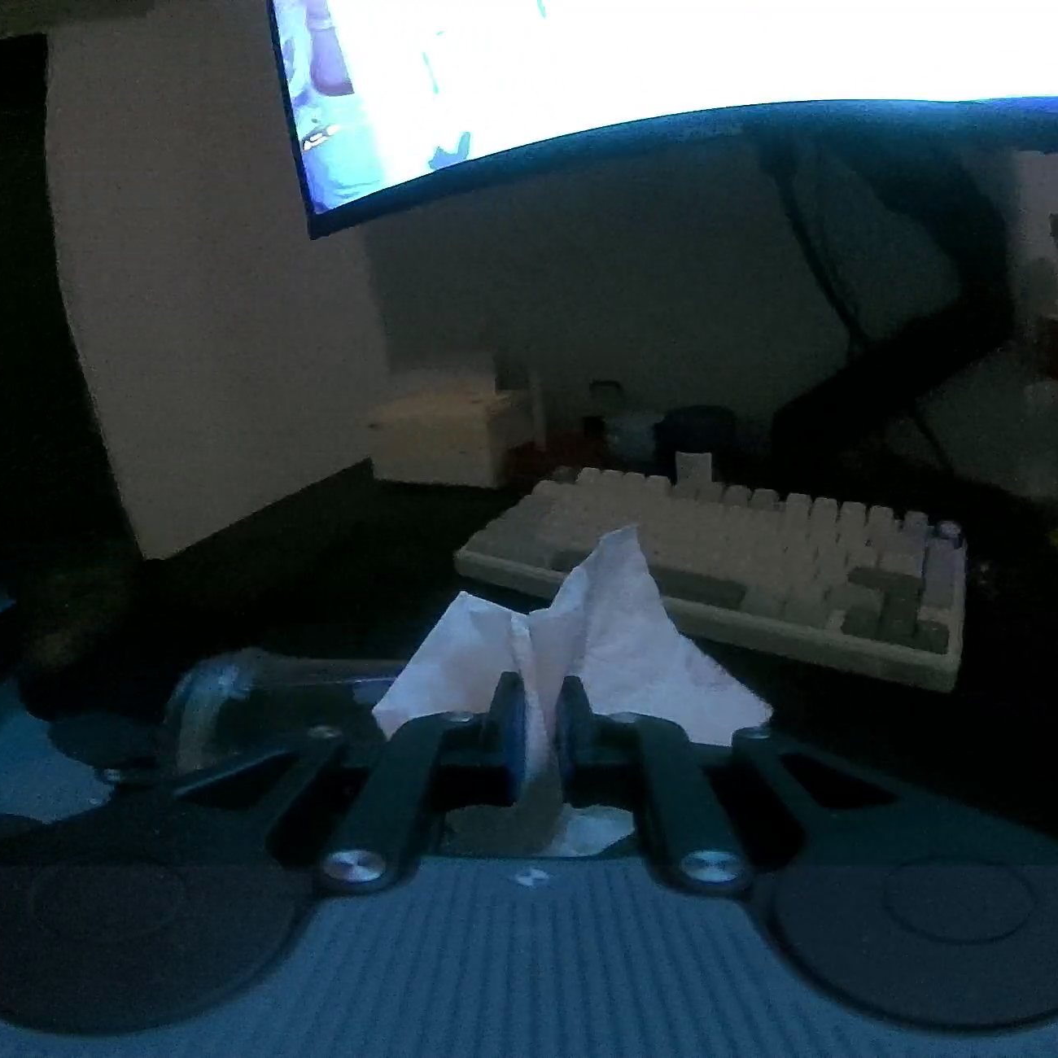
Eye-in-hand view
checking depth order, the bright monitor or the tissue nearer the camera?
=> the tissue
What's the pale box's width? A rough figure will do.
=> 8 centimeters
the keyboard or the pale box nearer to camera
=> the keyboard
